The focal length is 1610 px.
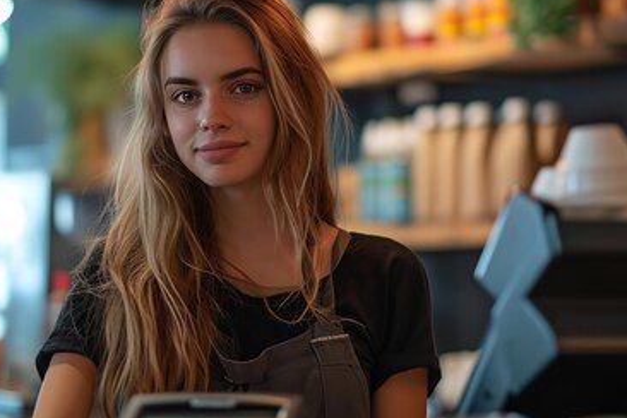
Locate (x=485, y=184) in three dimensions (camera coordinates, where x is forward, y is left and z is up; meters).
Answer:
(4.81, -0.51, 0.07)

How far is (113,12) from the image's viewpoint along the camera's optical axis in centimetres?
677

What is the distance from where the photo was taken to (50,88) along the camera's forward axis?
6911mm

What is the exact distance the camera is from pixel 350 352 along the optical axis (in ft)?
8.03

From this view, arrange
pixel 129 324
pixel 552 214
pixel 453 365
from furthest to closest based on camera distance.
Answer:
1. pixel 453 365
2. pixel 129 324
3. pixel 552 214

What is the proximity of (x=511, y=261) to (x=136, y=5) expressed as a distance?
4.76 m

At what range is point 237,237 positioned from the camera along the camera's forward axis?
8.37ft

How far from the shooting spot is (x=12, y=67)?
7.30 meters

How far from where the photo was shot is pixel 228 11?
252cm

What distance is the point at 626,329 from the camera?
2048mm

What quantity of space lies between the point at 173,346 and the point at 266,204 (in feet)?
0.93

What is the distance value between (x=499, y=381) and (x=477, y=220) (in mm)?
2716

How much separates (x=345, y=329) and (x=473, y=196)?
7.87 ft

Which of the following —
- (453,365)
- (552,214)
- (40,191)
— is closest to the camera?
(552,214)

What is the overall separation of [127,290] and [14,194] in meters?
3.94

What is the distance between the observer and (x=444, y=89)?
5350 mm

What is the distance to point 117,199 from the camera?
106 inches

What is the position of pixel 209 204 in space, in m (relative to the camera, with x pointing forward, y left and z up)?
(2.60, 0.17, 0.01)

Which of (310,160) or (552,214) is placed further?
(310,160)

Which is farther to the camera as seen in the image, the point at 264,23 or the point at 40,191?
the point at 40,191

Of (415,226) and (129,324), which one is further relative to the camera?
(415,226)

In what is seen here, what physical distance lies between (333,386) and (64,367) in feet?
1.34

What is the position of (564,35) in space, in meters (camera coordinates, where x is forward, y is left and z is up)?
(4.38, -0.68, 0.47)
